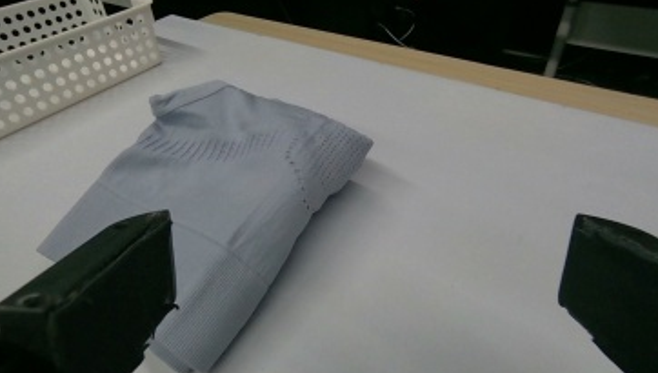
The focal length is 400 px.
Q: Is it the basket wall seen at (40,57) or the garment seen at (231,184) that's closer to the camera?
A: The garment.
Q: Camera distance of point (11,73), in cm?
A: Approximately 38.3 cm.
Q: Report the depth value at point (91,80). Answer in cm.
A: Approximately 45.0 cm.
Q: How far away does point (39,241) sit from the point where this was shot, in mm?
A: Approximately 289 mm.
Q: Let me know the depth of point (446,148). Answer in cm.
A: Approximately 34.0 cm.
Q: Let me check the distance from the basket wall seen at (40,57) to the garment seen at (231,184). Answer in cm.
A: Approximately 30.3 cm.
